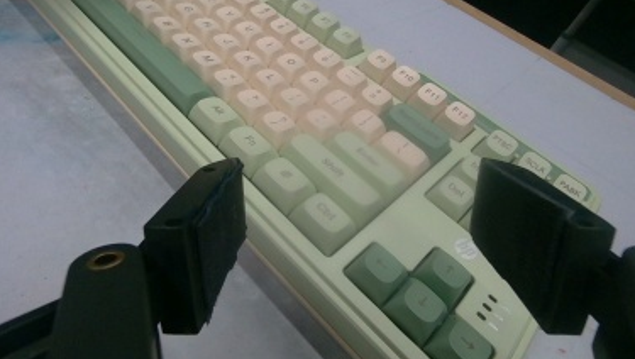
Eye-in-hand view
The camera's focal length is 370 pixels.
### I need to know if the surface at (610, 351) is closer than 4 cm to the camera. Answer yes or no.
no

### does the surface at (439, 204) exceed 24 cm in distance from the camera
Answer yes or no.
no

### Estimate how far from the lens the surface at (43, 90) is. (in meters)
It's about 0.19 m away.

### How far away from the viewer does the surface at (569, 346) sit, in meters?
It's about 0.16 m away.

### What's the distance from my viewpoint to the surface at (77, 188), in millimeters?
Somewhere near 160 mm.

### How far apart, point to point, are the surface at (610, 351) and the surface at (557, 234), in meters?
They're about 0.02 m apart.

